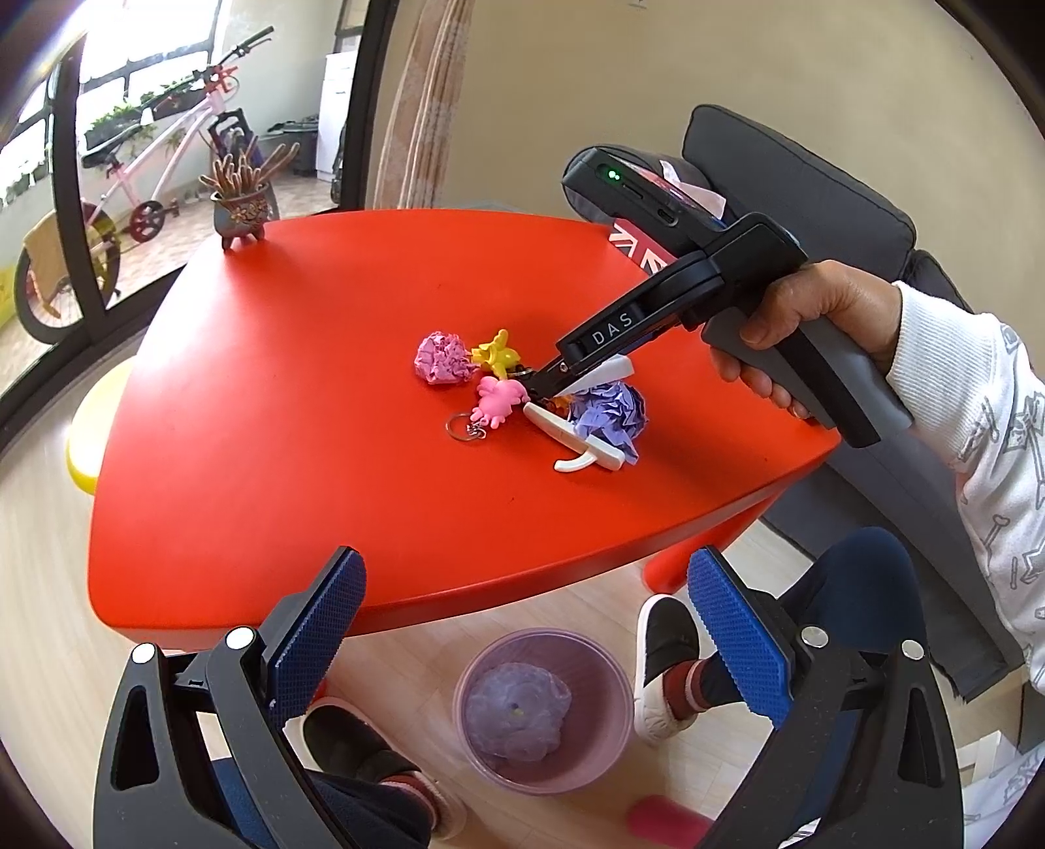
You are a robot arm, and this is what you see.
More than 7.4 cm wide: is that true of the crumpled pink paper ball at (441, 358)?
[A] Yes
[B] No
[B]
Which is the far one, the pink trash bin or the white open case lid?
[A] the pink trash bin
[B] the white open case lid
[A]
So how far away from us is the red table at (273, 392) in this picture?
[A] 5.7 cm
[B] 49.3 cm
[C] 24.1 cm
[D] 11.8 cm
[C]
Estimate the distance from the camera to the small plant pot.
[A] 18.4 cm
[B] 30.5 cm
[B]
depth from camera for the crumpled purple paper ball at (610, 412)
[A] 12.9 cm
[B] 24.7 cm
[B]
